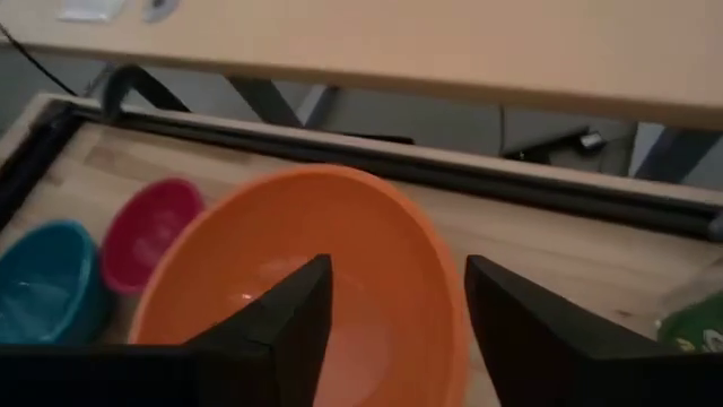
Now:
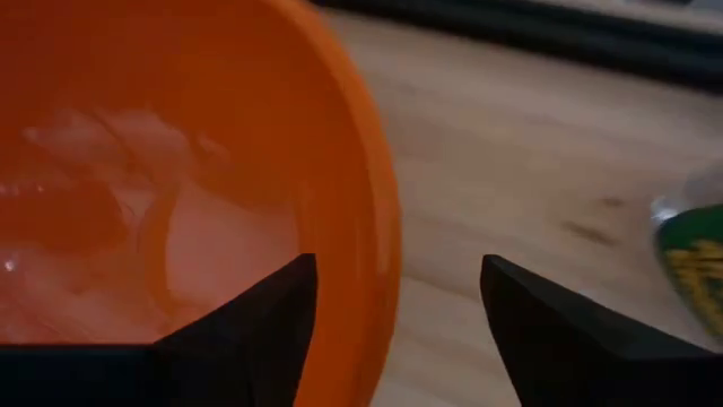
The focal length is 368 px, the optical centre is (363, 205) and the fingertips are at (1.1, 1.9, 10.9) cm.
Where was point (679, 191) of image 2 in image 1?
[664, 304]
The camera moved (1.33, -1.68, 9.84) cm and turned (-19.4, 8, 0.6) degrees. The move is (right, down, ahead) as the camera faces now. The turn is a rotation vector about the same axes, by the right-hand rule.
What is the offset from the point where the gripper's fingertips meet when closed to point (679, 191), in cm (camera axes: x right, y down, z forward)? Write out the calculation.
Same point in image 1: (664, 304)
Lens distortion: small
With the camera's turn undone = (664, 304) rotated by (19.4, -8, -0.6) degrees = (580, 171)
Parallax in x = 580 - 679 = -99 px
Pixels from centre = 580 - 363 = 217 px
Depth = (focal length * move right - pixels from centre * move ahead) / parallax = (368 * 1.33 - 217 * 9.84) / (-99) = (489.44 - 2135.28) / (-99) = -1645.84 / (-99) = 16.6 cm
Right of the camera ~ 14.4 cm
Down from the camera ~ -0.6 cm
From the fingertips = (right, down, depth) - fingertips = (14.4, -0.6, 16.6) - (1.1, 1.9, 10.9) = (13.3, -2.5, 5.7) cm
Between the fingers? no
